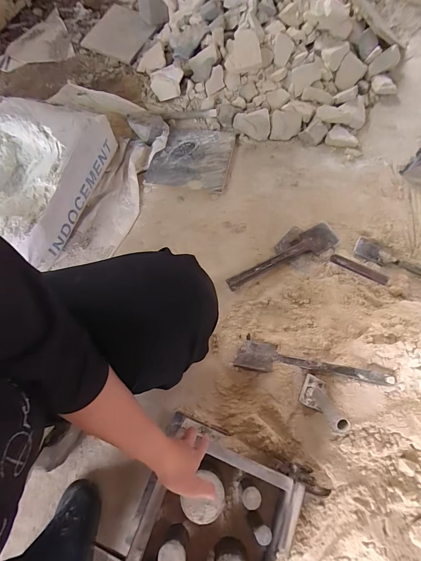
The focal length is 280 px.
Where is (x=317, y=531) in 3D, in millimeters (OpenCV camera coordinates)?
(194, 456, 504)

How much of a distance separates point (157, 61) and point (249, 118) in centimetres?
42.8

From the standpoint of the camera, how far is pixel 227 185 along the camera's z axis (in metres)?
0.85

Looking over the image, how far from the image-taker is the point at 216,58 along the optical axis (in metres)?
0.96

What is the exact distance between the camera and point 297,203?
2.708ft

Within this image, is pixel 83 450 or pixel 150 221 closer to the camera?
pixel 83 450

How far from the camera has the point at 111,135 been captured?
0.82 m

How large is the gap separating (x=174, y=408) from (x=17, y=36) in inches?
61.55

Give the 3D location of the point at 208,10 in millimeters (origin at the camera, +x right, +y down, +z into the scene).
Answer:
(-6, -952, 978)

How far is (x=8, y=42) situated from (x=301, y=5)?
3.709 ft

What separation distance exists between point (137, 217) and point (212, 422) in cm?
58.9

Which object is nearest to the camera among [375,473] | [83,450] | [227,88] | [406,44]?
[375,473]

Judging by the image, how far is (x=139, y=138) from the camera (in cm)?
89.2

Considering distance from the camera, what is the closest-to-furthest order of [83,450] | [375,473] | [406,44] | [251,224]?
[375,473] < [83,450] < [251,224] < [406,44]

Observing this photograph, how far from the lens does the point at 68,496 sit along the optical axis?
54.2 centimetres

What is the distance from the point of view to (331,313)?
2.184ft

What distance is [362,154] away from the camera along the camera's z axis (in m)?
0.87

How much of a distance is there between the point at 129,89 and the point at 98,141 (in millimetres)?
360

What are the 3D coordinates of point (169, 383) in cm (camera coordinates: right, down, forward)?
(-5.5, 13.9, 37.2)

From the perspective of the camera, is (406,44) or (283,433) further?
(406,44)

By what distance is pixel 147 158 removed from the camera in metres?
0.87

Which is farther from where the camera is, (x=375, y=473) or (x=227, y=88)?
(x=227, y=88)

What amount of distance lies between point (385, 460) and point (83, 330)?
59.7 centimetres
